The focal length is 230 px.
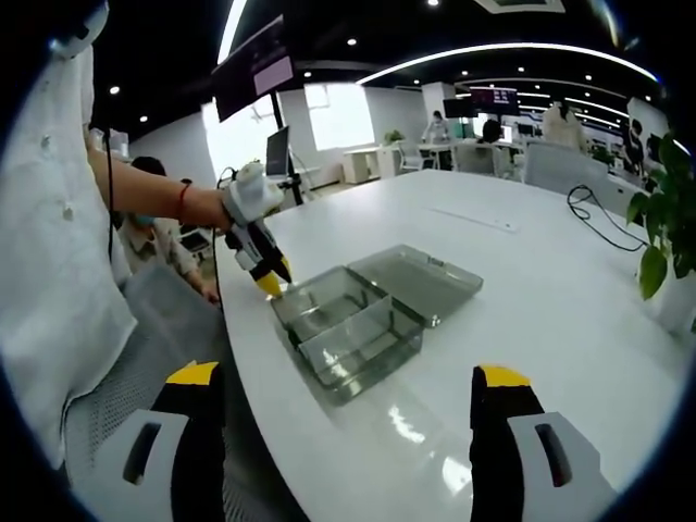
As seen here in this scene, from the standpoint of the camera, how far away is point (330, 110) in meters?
4.541

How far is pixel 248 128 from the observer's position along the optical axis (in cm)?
388.9

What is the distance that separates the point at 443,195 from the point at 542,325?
60.2 centimetres

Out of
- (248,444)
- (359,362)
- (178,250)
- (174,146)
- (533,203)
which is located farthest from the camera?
(174,146)

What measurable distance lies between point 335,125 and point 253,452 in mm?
5797

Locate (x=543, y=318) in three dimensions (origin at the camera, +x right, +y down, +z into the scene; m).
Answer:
(0.249, 0.066, 0.213)

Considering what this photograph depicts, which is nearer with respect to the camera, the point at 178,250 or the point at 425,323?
the point at 425,323

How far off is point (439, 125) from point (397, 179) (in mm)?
3424

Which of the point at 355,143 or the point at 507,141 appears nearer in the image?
the point at 507,141

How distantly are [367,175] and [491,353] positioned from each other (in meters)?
5.091

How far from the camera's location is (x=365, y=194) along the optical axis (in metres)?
0.871

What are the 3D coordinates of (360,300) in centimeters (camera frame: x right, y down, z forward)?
(1.6, 4.7, 31.5)

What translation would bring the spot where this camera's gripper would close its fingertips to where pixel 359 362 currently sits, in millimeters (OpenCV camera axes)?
(7, 41, 106)

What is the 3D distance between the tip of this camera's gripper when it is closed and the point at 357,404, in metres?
0.094

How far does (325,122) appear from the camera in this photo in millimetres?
4618

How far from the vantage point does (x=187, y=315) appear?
266mm

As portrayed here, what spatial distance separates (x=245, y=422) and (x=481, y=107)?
301.6cm

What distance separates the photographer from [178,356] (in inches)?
7.81

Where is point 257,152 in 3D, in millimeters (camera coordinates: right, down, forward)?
(-1934, -2394, 4160)

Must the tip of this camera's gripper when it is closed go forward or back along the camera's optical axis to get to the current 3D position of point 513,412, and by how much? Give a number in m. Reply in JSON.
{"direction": "back", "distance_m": 0.069}

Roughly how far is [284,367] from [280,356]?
0.065 ft

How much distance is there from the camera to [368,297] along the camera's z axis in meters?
0.295

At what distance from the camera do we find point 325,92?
431.7 cm

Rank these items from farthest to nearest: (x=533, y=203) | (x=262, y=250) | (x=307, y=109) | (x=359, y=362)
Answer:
(x=307, y=109), (x=533, y=203), (x=262, y=250), (x=359, y=362)

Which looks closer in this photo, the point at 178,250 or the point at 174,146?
the point at 178,250

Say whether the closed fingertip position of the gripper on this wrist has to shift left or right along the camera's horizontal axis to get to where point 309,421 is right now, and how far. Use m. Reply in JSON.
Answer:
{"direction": "left", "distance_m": 0.041}

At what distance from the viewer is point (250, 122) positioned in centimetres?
385.0
